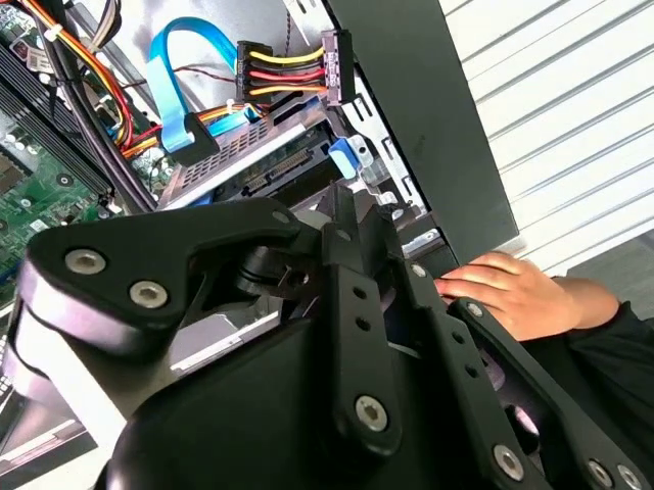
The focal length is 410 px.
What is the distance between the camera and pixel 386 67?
15.6 centimetres

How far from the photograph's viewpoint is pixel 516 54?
0.333 meters

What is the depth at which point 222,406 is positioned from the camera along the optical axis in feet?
0.200

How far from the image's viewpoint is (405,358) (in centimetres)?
9.1

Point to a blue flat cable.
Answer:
[179, 97]

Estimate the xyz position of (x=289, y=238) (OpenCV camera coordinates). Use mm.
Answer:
(-10, -1, 109)

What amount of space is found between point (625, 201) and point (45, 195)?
1.854 ft

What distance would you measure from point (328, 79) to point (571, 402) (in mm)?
120

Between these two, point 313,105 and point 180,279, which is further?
point 313,105

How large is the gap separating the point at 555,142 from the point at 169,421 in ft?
1.392

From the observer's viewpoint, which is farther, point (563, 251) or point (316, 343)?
point (563, 251)

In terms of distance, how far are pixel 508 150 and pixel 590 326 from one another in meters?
0.261

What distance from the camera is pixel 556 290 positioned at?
1.511 feet

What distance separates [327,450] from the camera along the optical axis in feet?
0.202

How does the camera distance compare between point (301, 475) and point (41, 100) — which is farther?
point (41, 100)

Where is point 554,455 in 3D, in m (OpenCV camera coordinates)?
(0.048, 0.044, 0.083)

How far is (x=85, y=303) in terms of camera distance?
0.063 metres

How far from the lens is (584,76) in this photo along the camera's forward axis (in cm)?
34.8
